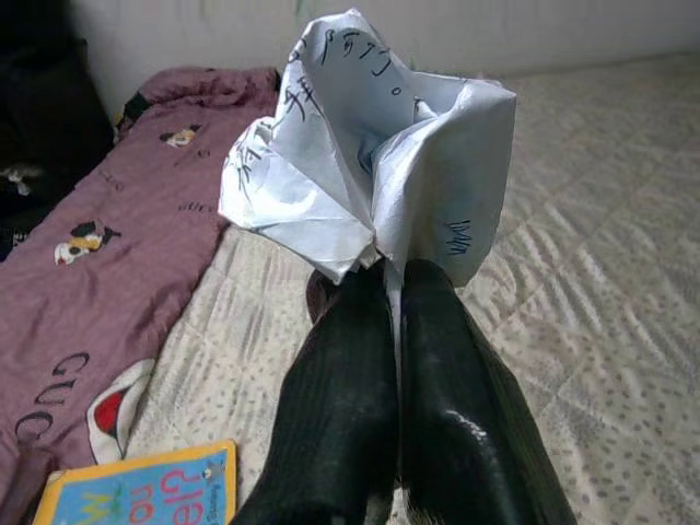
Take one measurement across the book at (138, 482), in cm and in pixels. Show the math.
Physical span ~ 19.0 cm
Edge pixels: (47, 482), (234, 482)
Span in the image = 234 - 47 = 187 px
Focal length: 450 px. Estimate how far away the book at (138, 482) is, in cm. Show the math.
Depth = focal length * physical span / span in the image = 450 * 19.0 / 187 = 45.7 cm
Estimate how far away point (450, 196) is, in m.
0.104
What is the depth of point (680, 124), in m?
0.949
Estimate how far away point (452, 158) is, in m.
0.098
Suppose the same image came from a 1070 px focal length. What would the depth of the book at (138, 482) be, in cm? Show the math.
Depth = focal length * physical span / span in the image = 1070 * 19.0 / 187 = 108.7 cm
